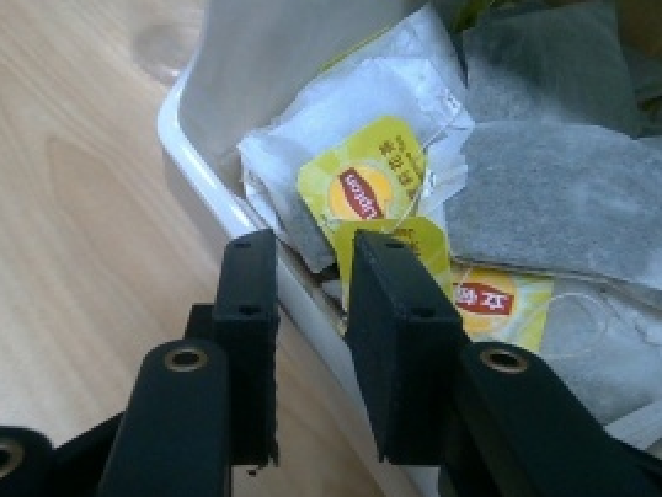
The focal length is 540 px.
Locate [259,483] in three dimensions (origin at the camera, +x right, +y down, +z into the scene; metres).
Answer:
(-0.020, 0.065, 0.145)

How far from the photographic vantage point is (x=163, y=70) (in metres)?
0.227

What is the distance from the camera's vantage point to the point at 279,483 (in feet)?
0.481

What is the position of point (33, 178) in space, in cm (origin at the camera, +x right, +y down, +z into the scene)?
(-10.9, -2.6, 18.4)

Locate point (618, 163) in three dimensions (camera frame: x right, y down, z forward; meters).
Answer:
(0.078, -0.023, 0.157)

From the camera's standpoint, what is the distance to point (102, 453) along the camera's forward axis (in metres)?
0.062

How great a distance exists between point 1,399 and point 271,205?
95 mm

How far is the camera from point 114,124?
8.12 inches

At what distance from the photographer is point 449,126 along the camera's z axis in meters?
0.163

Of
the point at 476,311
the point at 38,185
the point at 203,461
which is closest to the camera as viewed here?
the point at 203,461

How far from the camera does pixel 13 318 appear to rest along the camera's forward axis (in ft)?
0.506

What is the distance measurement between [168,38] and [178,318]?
14.4 centimetres

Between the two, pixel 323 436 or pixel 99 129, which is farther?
pixel 99 129

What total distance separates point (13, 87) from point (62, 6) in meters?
0.060

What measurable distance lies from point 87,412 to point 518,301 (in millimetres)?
119

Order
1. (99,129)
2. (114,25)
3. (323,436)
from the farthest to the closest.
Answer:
(114,25)
(99,129)
(323,436)

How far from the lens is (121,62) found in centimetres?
22.7

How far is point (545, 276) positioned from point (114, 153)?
154mm

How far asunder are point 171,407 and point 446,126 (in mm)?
128

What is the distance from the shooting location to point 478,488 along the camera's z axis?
0.071 meters

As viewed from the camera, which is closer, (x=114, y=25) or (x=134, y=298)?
(x=134, y=298)

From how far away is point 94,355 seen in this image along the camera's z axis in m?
0.154

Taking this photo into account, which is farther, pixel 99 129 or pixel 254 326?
pixel 99 129
